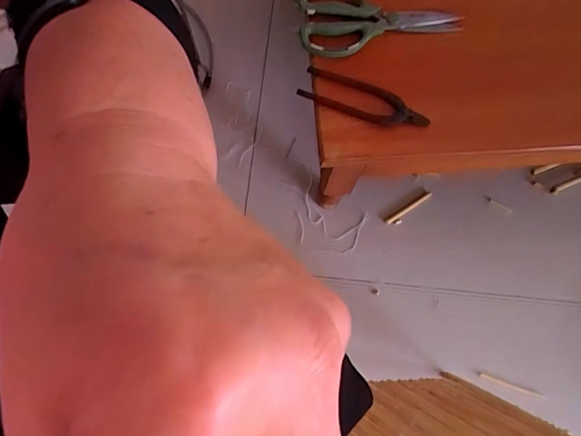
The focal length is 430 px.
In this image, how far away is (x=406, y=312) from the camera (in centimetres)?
66.2

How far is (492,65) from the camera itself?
496mm

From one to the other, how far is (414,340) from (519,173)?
1.104 feet

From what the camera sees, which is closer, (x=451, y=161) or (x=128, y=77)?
(x=128, y=77)

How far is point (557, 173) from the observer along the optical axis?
72.5cm

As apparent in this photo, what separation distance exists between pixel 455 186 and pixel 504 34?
288mm

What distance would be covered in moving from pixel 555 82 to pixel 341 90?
10.78 inches

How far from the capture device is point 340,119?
0.50 meters

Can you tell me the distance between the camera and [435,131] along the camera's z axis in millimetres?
491

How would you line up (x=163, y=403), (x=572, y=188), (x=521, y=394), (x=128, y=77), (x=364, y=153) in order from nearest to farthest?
(x=163, y=403)
(x=128, y=77)
(x=364, y=153)
(x=521, y=394)
(x=572, y=188)

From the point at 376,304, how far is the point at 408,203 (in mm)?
183

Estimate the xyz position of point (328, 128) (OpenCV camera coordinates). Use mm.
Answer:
(44, -105, 499)

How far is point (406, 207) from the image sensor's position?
708mm

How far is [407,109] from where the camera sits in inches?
19.40

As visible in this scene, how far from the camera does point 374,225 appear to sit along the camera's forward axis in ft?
2.38

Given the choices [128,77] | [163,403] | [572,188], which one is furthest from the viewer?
[572,188]

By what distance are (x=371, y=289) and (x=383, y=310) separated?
37mm

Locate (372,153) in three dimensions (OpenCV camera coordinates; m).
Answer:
(0.093, -0.073, 0.483)

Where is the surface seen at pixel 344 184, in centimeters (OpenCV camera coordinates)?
(7.3, -4.5, 57.2)

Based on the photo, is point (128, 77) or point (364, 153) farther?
point (364, 153)

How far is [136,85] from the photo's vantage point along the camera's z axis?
0.12 m

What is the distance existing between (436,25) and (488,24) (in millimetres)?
57
